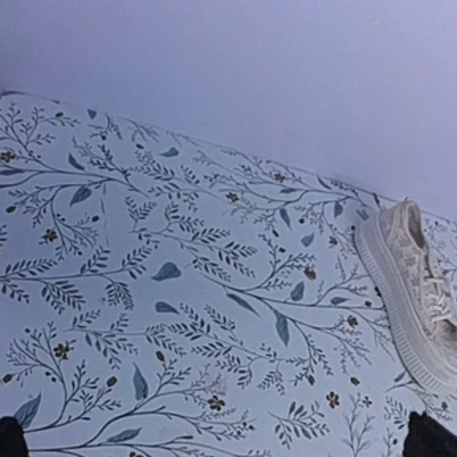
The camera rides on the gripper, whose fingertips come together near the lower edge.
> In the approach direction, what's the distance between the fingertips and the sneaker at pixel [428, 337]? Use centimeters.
29.8 cm.
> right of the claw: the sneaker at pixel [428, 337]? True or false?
True.
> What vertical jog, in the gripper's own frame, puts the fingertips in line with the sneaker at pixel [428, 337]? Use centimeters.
Down by 23.2 cm.
